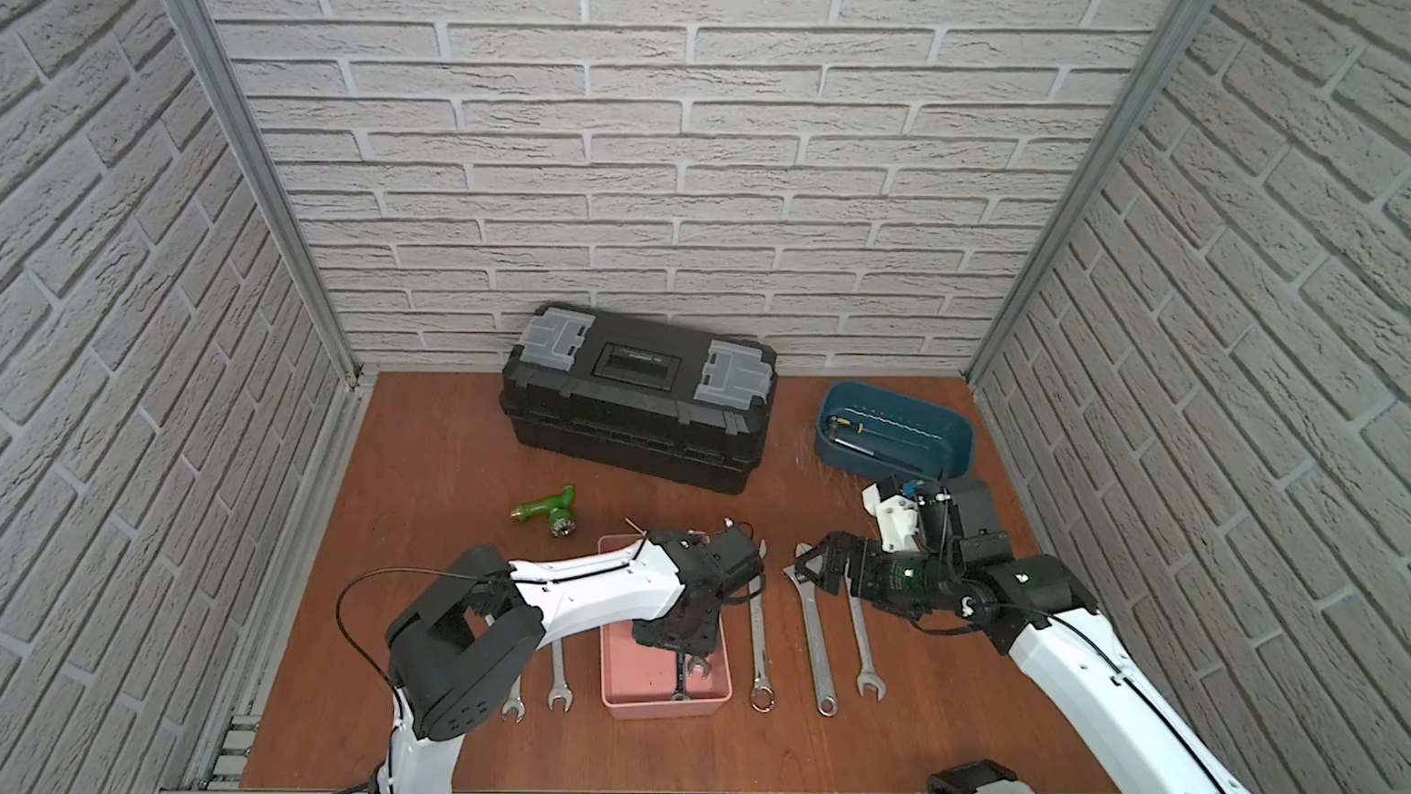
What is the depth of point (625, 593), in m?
0.57
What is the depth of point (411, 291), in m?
1.14
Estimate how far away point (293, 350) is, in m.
1.08
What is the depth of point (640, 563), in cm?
60.5
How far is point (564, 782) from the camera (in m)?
0.80
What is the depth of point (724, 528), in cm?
73.6
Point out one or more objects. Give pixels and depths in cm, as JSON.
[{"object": "black plastic toolbox", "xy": [583, 386], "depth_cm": 97.2}]
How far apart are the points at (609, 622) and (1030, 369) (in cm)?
91.5
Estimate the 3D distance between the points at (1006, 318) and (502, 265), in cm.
86.8
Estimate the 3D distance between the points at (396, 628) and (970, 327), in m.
1.10
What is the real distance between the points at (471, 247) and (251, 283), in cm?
32.6
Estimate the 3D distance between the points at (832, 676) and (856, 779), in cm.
12.3
